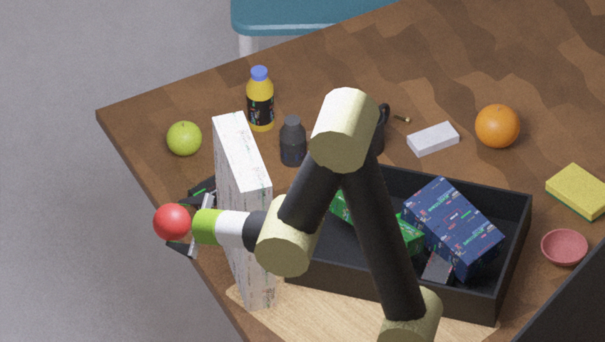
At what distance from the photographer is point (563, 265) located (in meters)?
4.849

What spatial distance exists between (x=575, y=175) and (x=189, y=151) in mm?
704

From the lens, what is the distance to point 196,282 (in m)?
5.717

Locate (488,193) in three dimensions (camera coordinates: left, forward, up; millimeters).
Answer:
(-330, 4912, -40)

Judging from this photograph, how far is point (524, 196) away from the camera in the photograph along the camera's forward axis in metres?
4.889

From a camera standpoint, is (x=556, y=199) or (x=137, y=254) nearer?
(x=556, y=199)

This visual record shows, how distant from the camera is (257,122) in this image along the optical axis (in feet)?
16.762

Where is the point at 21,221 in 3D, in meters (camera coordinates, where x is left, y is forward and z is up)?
(0.594, 5.852, -0.106)

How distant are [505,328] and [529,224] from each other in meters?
0.243

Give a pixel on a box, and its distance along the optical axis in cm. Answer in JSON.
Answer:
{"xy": [453, 228], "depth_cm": 480.3}

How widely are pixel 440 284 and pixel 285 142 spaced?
16.96 inches

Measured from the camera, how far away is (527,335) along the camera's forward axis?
4.151 metres

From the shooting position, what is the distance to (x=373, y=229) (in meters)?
4.398

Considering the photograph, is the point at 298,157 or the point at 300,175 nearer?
the point at 300,175

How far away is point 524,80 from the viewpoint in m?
5.208

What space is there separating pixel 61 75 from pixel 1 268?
59.5 cm

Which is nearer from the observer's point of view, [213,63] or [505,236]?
[505,236]

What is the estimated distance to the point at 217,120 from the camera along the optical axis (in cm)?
471.6
